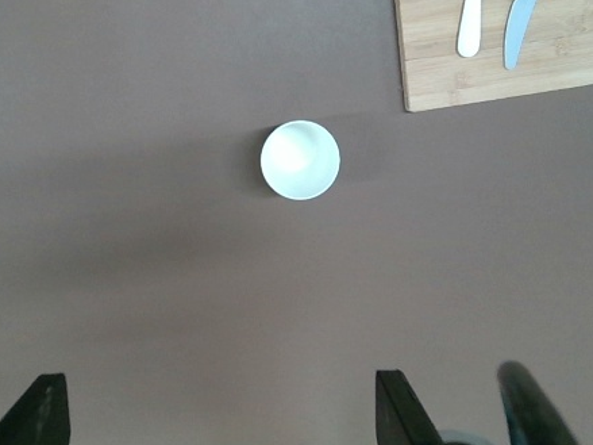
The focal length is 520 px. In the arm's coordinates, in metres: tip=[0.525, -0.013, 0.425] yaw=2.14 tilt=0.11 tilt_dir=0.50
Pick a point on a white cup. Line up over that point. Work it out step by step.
White cup: at (299, 153)
Going straight down, the gripper lands at: (244, 157)
Gap right in the image ~ 0.060 m
Gap up in the image ~ 0.006 m
Image right, in the arm's axes = (cos(yaw), sin(yaw)) = (cos(2.14), sin(2.14)) = (-0.539, 0.842)
Image up, in the arm's axes = (-sin(yaw), cos(yaw)) = (-0.842, -0.539)
Move = gap right * image right + gap up * image up = 0.060 * (-0.539, 0.842) + 0.006 * (-0.842, -0.539) = (-0.037, 0.047) m
New position = tip + move = (0.525, -0.013) + (-0.037, 0.047) = (0.488, 0.034) m
Length of the move = sqrt((-0.037)**2 + 0.047**2) = 0.060 m
Already lined up (within 0.02 m)? 0.060 >= 0.02, so no
